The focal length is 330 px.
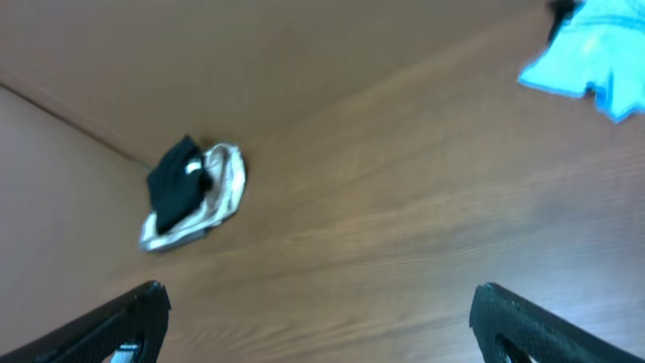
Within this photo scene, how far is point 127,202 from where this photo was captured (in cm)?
105.3

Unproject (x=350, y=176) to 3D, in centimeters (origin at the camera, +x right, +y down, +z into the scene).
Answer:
(5.8, -0.6, 62.0)

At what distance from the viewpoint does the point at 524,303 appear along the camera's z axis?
76 mm

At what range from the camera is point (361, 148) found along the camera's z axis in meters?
0.653

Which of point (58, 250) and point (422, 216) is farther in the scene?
point (58, 250)

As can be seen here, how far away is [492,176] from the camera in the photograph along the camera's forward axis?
0.453 m

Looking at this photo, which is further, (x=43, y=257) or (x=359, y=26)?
(x=43, y=257)

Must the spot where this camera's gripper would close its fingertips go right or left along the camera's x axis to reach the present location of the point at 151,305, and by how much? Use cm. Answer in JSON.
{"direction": "left", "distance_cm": 4.5}

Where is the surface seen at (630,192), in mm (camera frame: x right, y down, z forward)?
(334, 13, 349)

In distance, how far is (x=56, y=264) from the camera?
2.800ft

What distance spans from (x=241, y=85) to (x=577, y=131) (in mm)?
675

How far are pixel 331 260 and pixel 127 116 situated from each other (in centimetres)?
75.7

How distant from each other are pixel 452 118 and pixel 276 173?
40.4 centimetres

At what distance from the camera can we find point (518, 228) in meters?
0.392

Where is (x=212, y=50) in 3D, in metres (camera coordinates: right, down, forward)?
(-0.245, -0.293, 0.740)

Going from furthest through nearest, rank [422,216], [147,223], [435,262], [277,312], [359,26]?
1. [147,223]
2. [359,26]
3. [277,312]
4. [422,216]
5. [435,262]

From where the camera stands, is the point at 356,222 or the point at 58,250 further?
the point at 58,250

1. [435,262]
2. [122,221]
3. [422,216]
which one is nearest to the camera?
[435,262]

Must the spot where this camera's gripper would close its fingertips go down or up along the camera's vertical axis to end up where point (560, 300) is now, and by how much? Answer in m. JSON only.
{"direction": "down", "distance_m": 0.087}

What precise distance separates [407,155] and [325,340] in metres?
0.323

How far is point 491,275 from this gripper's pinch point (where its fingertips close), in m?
0.354

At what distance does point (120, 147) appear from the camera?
1037 mm

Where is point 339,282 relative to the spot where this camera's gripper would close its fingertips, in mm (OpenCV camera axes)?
(29, 120, 397)

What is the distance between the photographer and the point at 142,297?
0.269 ft

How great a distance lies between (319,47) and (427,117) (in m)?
0.286

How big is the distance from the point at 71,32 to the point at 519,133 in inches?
36.76

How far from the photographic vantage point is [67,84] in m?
0.853
